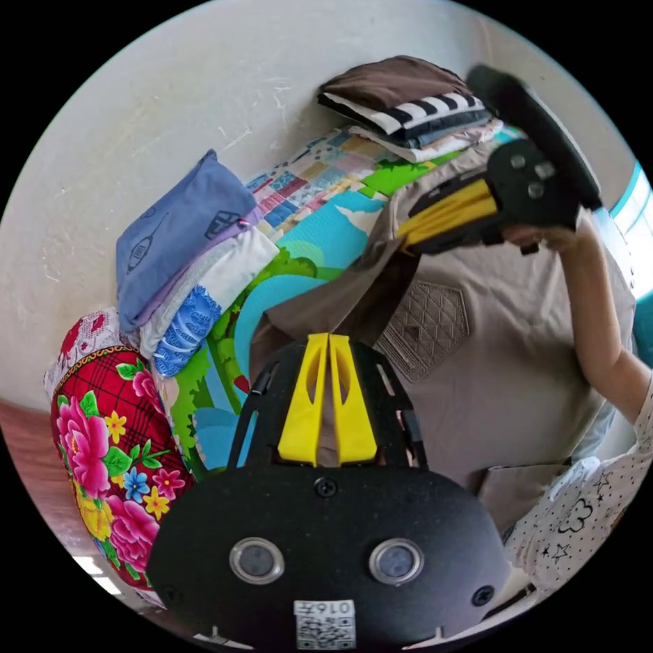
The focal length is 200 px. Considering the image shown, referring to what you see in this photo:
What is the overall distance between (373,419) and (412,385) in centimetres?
19.6

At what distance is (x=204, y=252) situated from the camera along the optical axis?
30.1cm

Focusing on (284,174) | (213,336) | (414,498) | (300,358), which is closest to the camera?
(414,498)

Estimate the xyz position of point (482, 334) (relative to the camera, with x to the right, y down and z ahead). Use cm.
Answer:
(21.5, 0.9, 21.8)

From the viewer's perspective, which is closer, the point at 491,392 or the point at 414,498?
the point at 414,498

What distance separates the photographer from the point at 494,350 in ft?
0.678

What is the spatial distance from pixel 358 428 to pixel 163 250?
1.260 feet

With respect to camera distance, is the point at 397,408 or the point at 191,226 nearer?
the point at 397,408

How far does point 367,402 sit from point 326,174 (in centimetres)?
53.3

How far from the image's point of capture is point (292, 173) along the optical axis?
1.501 ft

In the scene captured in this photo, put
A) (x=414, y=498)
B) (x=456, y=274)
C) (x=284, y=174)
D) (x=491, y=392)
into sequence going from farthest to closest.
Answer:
(x=284, y=174) → (x=456, y=274) → (x=491, y=392) → (x=414, y=498)

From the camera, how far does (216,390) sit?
335 mm

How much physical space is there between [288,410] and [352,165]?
544mm

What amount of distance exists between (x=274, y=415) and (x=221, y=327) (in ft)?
1.178

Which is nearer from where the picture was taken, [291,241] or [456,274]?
[456,274]

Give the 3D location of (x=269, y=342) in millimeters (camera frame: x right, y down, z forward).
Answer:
(-96, 26, 319)

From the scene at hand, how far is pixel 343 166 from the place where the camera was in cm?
39.8

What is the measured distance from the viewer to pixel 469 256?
248mm

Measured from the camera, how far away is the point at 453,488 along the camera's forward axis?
0.039 metres

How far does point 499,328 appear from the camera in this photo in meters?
0.210

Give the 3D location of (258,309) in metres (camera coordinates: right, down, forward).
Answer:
(-0.126, -0.033, 0.350)

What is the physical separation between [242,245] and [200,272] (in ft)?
0.290

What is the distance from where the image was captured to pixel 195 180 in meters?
0.287
